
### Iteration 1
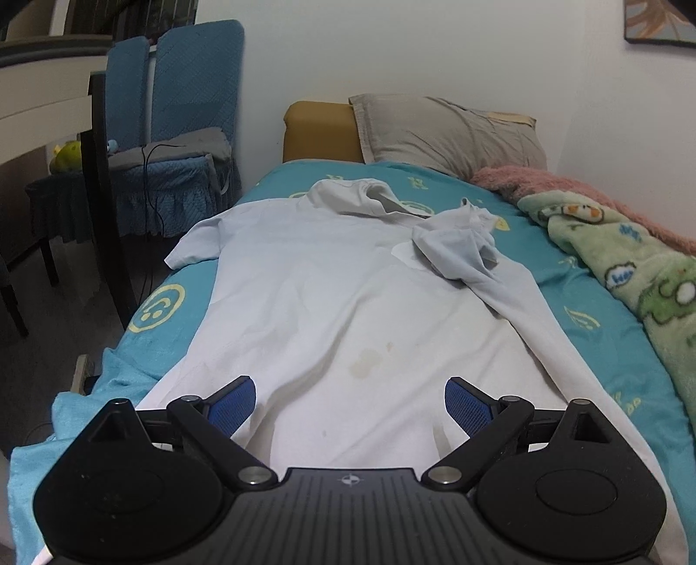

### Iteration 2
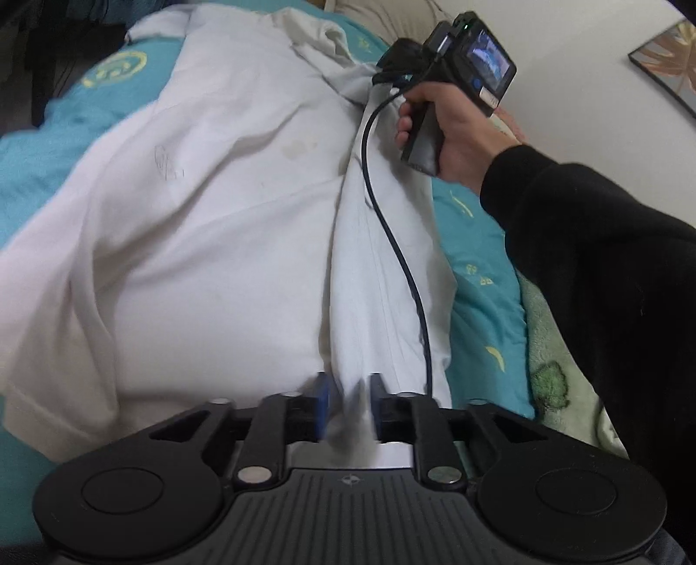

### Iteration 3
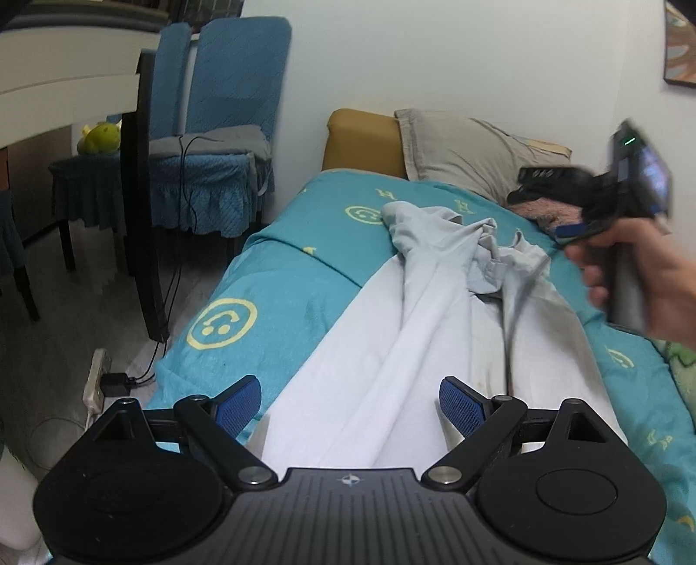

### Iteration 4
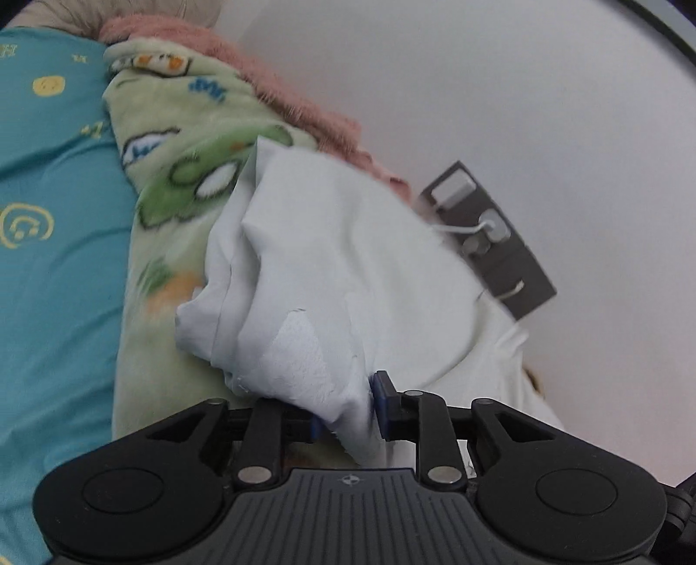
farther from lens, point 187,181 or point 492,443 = point 187,181
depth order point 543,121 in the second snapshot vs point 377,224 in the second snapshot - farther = point 543,121 in the second snapshot
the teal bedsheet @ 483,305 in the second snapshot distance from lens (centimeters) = 36.4
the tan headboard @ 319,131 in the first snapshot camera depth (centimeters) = 90.0
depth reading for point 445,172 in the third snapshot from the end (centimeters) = 27.7
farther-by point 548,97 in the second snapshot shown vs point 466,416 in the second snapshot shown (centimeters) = 78.6
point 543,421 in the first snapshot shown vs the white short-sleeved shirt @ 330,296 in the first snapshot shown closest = point 543,421 in the first snapshot shown
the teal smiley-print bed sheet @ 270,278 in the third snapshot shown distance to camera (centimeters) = 34.4
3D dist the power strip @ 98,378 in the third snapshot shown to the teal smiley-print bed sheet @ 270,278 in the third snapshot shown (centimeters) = 53.4
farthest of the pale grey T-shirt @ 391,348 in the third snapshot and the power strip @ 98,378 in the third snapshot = power strip
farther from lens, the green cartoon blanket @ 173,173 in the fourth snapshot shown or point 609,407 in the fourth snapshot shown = point 609,407 in the fourth snapshot shown
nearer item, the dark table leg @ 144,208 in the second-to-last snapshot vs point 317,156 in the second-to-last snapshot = dark table leg @ 144,208 in the second-to-last snapshot
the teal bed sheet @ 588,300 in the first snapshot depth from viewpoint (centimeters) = 43.2
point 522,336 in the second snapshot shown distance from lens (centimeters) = 44.4
